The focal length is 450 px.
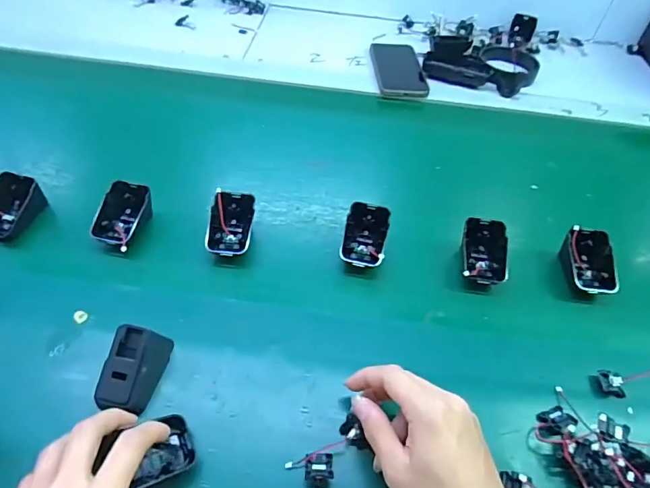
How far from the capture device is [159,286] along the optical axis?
452mm

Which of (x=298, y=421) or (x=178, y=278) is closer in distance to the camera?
(x=298, y=421)

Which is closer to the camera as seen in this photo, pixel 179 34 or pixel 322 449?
pixel 322 449

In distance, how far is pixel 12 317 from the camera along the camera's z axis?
0.409 m

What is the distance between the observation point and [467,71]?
0.738m

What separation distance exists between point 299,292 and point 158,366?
14.6 cm

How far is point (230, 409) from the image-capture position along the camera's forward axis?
0.364 m

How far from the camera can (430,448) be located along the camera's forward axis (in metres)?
0.285

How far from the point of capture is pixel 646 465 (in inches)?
13.17

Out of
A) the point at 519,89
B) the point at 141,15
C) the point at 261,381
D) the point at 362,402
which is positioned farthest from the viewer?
the point at 141,15

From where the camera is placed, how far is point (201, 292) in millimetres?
451

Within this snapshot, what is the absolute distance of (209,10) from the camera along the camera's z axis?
84.7cm

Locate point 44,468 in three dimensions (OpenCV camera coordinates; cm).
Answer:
(-17.4, 13.9, 27.6)

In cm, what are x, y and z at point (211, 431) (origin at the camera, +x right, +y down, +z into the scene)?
(-8.9, 14.8, 35.2)

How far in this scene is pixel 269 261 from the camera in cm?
47.4

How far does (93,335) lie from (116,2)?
71.3 centimetres

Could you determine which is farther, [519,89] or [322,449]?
[519,89]

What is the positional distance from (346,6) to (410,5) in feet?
0.414

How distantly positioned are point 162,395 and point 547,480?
0.315 m

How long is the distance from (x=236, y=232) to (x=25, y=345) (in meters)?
0.215

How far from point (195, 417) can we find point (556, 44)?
36.59 inches

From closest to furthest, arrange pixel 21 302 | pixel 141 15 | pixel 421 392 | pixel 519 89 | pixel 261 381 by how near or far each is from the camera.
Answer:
1. pixel 421 392
2. pixel 261 381
3. pixel 21 302
4. pixel 519 89
5. pixel 141 15

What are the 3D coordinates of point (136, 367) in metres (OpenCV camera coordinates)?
(-0.149, 0.098, 0.353)
